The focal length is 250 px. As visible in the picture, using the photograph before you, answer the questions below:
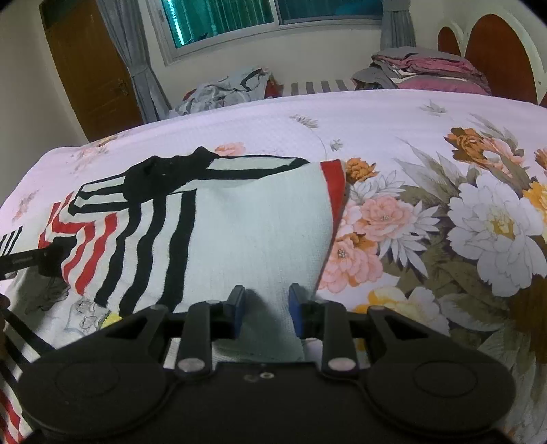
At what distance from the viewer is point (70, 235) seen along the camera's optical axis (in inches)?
11.05

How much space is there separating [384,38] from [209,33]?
123.8cm

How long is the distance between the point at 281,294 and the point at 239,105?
433 mm

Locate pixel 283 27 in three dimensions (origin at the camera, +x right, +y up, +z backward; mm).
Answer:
(114, 1389, -1316)

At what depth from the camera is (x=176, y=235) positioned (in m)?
0.22

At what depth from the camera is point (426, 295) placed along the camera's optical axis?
14.3cm

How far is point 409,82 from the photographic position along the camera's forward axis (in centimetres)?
67.5

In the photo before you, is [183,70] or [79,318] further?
[183,70]

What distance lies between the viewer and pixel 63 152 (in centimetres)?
60.6

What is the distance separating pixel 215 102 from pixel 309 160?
1125mm

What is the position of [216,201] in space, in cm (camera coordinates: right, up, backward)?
(-4.9, 3.0, -24.2)

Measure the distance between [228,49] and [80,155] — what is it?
4.669 feet

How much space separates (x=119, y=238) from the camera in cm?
24.1

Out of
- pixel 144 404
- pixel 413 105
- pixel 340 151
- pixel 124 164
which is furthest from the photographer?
pixel 124 164

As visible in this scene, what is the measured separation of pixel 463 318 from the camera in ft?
0.40

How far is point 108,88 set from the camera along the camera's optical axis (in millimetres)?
1626

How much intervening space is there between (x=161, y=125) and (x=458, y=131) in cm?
56.9

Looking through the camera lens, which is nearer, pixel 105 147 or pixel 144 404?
pixel 144 404

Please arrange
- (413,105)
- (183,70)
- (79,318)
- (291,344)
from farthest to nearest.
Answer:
(183,70) → (413,105) → (79,318) → (291,344)

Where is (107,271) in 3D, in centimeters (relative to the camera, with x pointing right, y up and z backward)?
(-15.5, -3.8, -21.1)

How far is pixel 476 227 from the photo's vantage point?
164mm

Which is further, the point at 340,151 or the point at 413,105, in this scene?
the point at 413,105

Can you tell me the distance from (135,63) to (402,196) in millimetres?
2034
